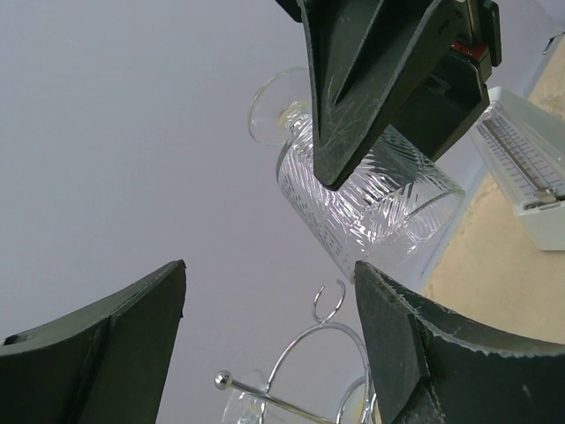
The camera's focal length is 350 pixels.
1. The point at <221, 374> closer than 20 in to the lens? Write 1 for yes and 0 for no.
1
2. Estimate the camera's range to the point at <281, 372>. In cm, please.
55.4 cm
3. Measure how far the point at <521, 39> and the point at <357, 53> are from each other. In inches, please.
27.5 in
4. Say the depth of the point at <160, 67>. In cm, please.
46.7 cm
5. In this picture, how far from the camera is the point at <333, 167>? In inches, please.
5.8 in
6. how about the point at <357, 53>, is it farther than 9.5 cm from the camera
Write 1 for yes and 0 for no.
1
